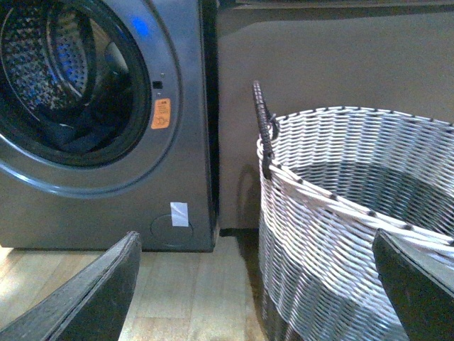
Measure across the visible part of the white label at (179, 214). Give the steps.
True size ~ 5.3 cm
Edge pixels: (178, 202), (180, 226)
Size in pixels = sqrt((180 - 178)**2 + (226 - 202)**2) = 24 px
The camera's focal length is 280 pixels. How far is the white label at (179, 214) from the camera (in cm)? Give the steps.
Distance from the camera = focal length * true size / size in pixels = 280 * 5.3 / 24 = 61.8 cm
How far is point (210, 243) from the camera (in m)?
0.62
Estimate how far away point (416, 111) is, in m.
0.47
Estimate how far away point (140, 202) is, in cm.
60.8
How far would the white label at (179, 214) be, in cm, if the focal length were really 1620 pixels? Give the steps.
Distance from the camera = focal length * true size / size in pixels = 1620 * 5.3 / 24 = 357.8 cm
